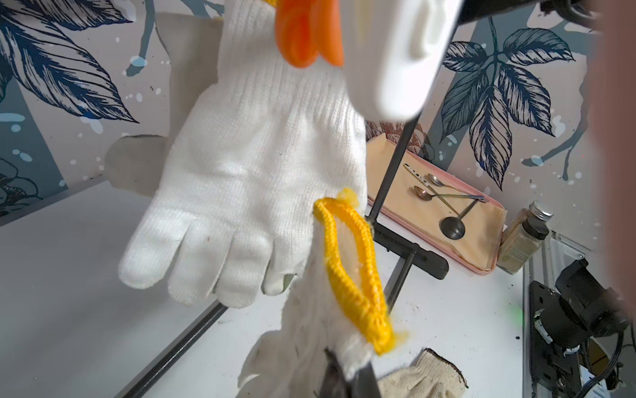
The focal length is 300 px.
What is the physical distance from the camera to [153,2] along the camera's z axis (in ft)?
1.761

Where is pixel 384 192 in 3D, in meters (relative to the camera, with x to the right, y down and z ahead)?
(0.117, -0.011, 0.510)

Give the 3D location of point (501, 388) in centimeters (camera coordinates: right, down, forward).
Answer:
(25.9, 24.8, 40.8)

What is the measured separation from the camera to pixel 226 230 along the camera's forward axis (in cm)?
19.4

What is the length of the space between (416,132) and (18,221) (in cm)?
77.3

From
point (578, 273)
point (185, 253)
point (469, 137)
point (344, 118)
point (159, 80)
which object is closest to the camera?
point (344, 118)

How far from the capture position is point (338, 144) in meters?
0.176

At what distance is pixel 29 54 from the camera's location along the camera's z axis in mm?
436

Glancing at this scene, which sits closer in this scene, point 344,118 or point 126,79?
point 344,118

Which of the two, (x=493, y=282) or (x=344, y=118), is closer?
(x=344, y=118)

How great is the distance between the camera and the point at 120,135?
58.3 cm

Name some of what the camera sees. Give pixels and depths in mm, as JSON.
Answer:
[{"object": "knit glove", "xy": [353, 264], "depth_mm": 99}]

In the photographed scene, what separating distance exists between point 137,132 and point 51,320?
346 mm

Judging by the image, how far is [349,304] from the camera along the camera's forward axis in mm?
90

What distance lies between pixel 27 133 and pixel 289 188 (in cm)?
49.4

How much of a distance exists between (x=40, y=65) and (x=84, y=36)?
0.070 metres

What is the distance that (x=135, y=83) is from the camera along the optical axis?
57.0 centimetres

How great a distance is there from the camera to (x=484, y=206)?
706mm
